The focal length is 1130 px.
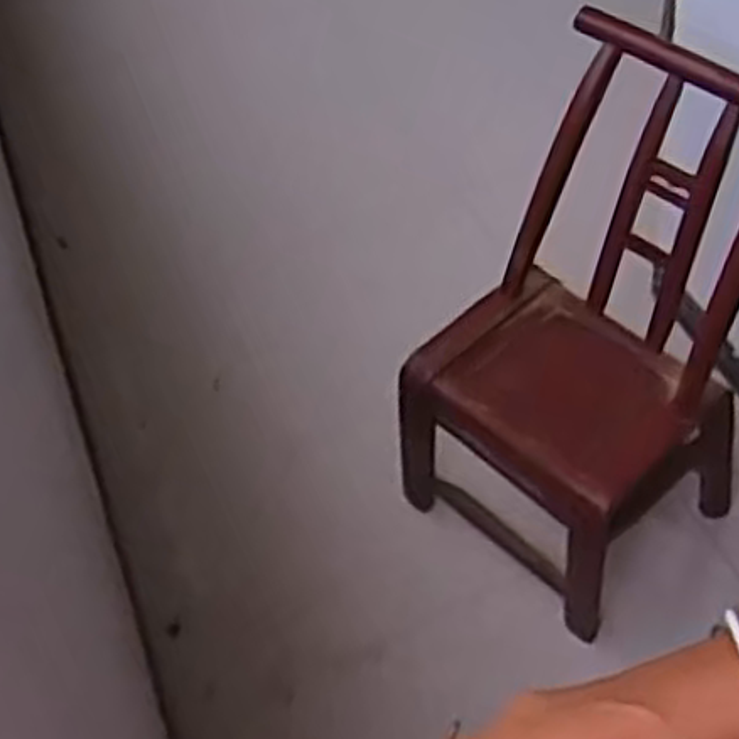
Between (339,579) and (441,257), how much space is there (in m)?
0.821

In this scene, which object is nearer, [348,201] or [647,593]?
[647,593]

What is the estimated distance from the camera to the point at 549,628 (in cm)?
153.3

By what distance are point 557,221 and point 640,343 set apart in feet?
1.043

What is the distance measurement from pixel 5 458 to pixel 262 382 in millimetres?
445

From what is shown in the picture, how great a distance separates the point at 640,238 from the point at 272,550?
2.375 ft

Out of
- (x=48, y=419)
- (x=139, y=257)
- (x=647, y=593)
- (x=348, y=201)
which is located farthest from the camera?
(x=348, y=201)

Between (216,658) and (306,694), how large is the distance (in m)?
0.143

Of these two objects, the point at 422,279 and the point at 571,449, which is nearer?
the point at 571,449

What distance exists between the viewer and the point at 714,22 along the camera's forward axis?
4.393 feet

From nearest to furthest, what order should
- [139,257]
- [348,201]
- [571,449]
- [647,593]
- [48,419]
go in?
1. [571,449]
2. [647,593]
3. [48,419]
4. [139,257]
5. [348,201]

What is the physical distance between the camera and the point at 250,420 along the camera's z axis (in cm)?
190.8

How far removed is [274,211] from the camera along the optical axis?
2.361 metres

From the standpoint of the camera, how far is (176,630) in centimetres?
162.8

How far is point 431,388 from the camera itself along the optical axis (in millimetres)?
1497

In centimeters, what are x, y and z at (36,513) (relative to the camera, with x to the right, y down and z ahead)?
(-44.5, 19.0, 164.8)

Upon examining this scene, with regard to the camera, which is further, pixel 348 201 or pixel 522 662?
pixel 348 201

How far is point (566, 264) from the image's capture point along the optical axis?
1741mm

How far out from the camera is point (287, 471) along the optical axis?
1.851 meters

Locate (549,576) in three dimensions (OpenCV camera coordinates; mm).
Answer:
(244, 277, 1546)

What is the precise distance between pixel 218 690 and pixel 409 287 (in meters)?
0.936

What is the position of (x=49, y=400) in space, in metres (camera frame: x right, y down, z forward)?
(-0.469, 0.041, 1.784)

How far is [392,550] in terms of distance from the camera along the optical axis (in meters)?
1.644
